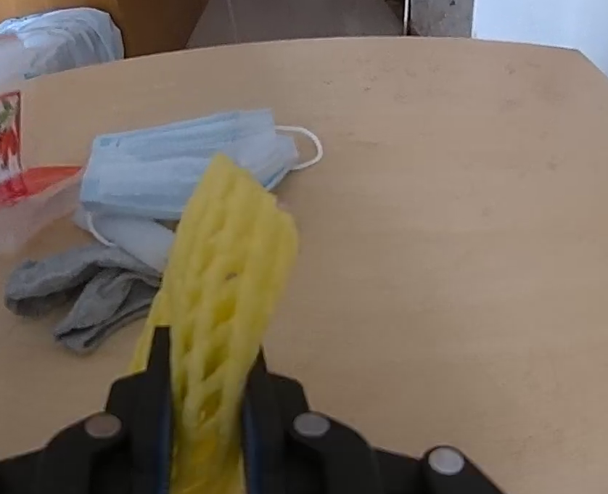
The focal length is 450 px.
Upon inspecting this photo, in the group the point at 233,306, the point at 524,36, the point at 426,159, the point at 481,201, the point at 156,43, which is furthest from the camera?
the point at 156,43

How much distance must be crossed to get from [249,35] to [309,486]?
8.402 ft

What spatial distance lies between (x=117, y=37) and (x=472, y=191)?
1.53 m

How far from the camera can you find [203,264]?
0.331ft

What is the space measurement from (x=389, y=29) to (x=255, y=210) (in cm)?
256.3

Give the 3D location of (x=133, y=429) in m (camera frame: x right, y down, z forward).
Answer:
(-0.031, 0.035, 0.074)

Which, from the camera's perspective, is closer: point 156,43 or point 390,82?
point 390,82

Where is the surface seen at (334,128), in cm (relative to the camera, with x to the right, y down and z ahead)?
(2.4, -8.5, 31.8)

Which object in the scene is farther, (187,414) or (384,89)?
(384,89)

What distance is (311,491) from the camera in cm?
6.9

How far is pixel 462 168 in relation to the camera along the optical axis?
11.19 inches

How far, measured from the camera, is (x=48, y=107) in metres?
0.38

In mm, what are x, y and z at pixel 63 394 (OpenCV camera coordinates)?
(-111, 73, 182)

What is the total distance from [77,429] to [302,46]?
424 millimetres

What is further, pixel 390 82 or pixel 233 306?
pixel 390 82

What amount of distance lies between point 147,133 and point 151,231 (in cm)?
5.2

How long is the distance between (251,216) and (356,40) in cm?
38.6

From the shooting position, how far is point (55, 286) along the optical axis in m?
0.19

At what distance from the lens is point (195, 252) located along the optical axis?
4.05 inches

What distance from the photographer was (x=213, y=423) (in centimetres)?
8.8

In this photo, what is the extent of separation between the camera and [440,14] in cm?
165.0

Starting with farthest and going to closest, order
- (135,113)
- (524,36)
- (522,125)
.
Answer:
(524,36)
(135,113)
(522,125)

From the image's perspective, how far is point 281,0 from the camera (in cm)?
273.2
